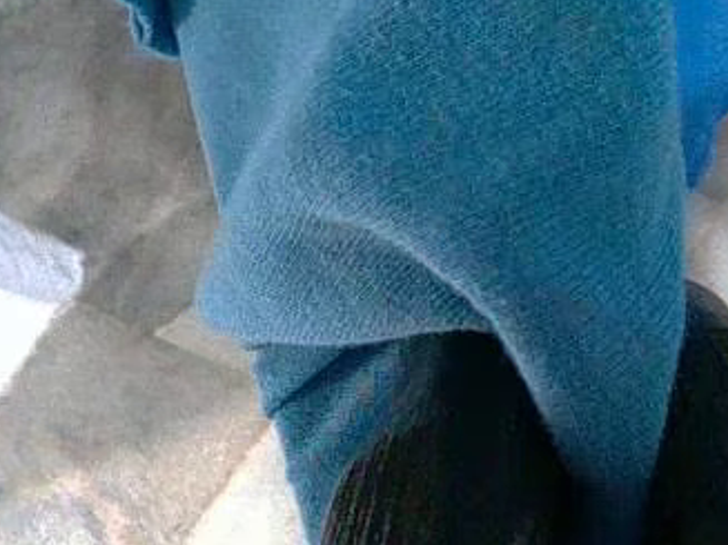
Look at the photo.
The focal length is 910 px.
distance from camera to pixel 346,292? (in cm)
Roughly 8 centimeters

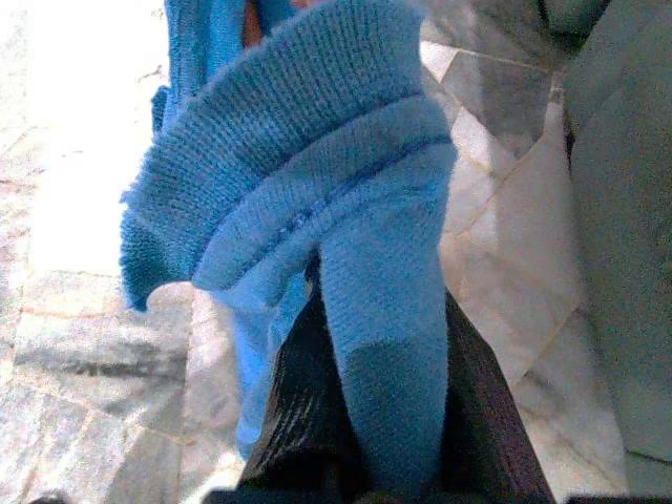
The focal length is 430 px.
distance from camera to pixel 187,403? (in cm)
Roughly 64 centimeters

